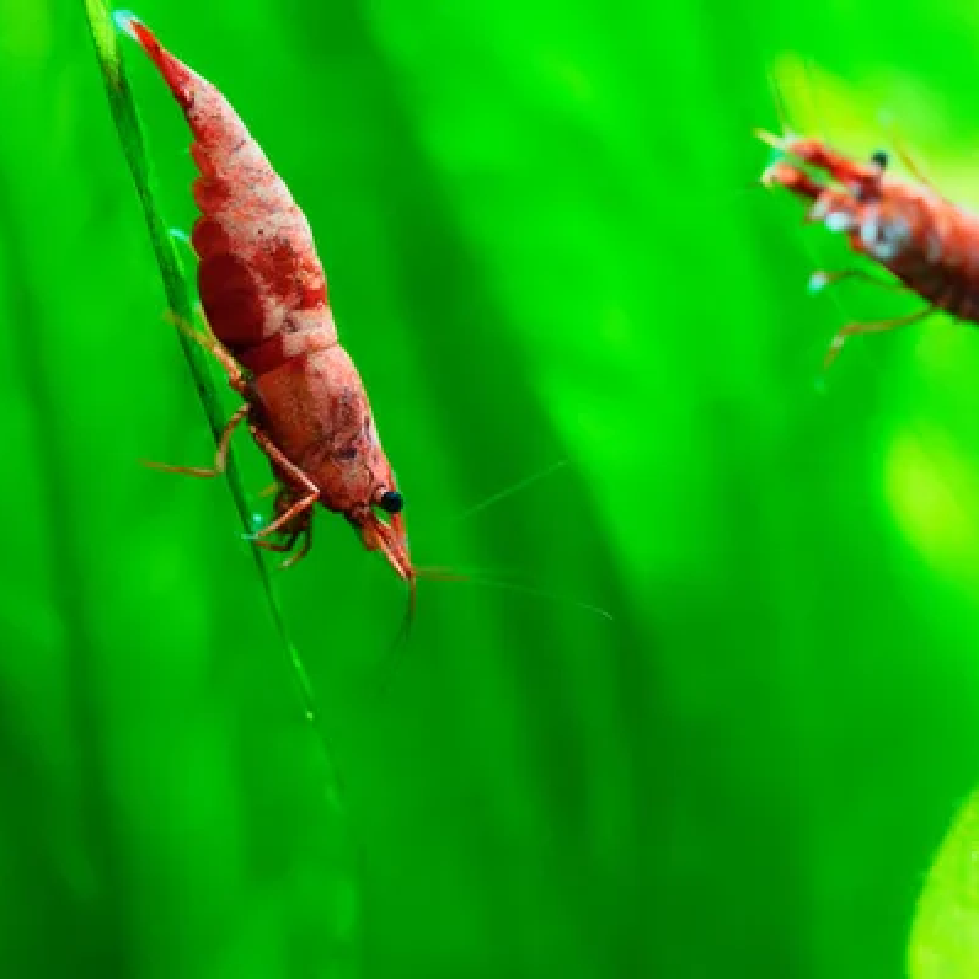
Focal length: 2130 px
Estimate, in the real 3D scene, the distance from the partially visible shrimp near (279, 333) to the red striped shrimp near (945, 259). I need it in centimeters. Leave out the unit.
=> 3.0
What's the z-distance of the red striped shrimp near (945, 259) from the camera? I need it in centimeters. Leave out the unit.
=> 8.5
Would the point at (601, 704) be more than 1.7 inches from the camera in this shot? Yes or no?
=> yes
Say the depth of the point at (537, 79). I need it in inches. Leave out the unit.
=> 3.0
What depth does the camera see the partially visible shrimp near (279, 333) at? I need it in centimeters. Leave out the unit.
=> 7.0
